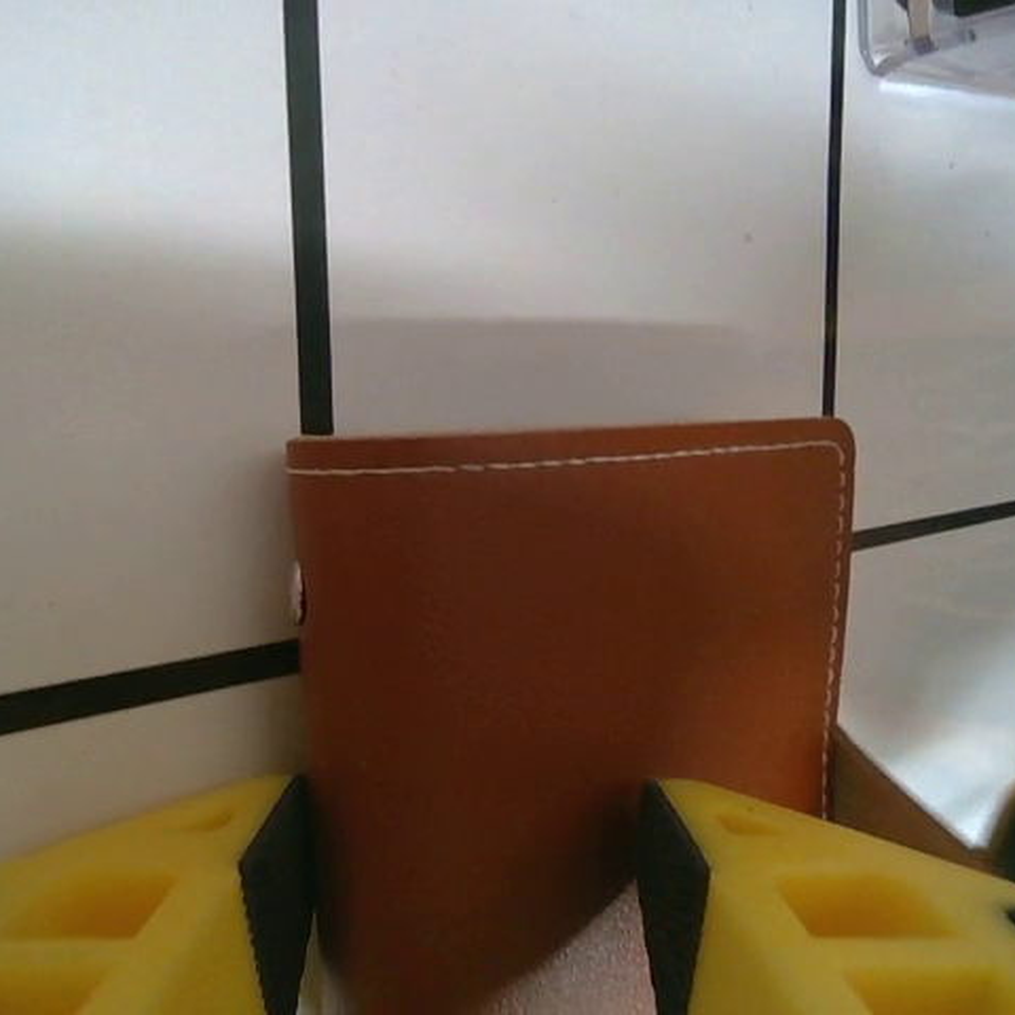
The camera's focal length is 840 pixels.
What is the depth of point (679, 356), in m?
0.126
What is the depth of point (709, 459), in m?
0.097
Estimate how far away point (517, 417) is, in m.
0.109
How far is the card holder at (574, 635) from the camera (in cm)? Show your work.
True size ≈ 5.6 cm
Edges: (570, 430), (589, 920)
Size in pixels = √((589 - 570)² + (920 - 430)²) = 490 px
Depth = focal length × true size / size in pixels = 840 × 5.6 / 490 = 9.6 cm
